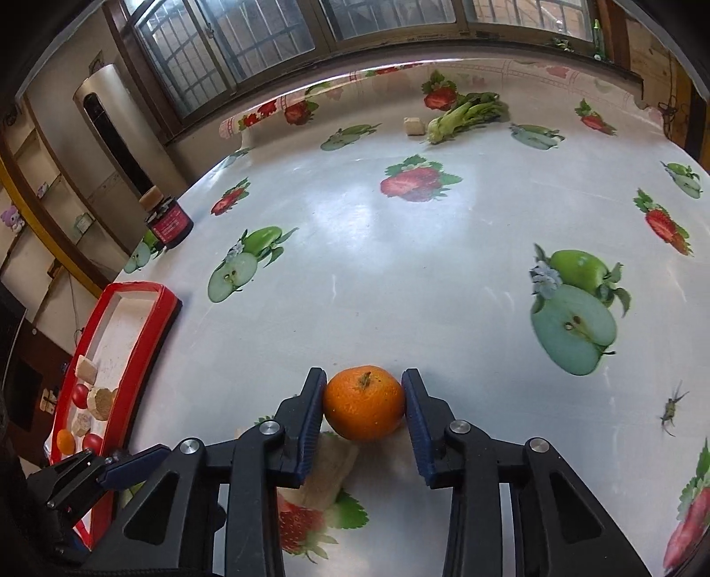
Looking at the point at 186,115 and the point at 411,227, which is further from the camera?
the point at 186,115

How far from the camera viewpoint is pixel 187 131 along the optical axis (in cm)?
128.0

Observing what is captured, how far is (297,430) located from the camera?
76mm

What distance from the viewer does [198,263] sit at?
263mm

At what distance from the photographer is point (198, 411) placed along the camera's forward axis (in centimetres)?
15.6

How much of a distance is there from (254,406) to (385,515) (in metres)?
0.097

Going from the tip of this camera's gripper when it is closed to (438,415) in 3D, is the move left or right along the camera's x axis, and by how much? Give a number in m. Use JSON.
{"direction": "right", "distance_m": 0.024}

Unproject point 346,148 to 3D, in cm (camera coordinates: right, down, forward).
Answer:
(-2.1, -21.0, 32.1)

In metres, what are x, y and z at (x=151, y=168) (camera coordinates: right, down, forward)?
(-1.388, -0.901, 1.225)

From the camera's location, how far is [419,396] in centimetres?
9.6

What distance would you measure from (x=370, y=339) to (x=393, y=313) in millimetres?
21

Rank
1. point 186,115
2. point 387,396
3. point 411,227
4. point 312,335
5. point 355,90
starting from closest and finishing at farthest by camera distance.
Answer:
point 387,396 → point 312,335 → point 411,227 → point 355,90 → point 186,115

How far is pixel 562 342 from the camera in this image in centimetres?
11.7

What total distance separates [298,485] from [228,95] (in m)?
1.865

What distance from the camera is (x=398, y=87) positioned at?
1.127 feet

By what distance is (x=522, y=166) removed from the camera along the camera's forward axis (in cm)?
20.8

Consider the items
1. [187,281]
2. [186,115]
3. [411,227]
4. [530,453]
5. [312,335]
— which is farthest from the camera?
[186,115]

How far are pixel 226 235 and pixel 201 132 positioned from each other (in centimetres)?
170.6

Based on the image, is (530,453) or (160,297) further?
(160,297)

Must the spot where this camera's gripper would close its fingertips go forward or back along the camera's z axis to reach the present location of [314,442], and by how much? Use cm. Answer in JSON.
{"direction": "back", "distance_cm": 4.3}

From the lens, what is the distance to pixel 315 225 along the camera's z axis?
231 millimetres

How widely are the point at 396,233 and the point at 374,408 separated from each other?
0.135 metres

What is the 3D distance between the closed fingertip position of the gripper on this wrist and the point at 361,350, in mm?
24

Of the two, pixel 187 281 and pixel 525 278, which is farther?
pixel 187 281

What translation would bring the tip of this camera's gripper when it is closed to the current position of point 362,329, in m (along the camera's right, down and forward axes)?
(-0.001, -0.023, 0.029)

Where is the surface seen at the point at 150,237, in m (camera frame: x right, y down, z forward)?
(-0.346, -0.112, 0.336)

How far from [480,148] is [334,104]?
300mm
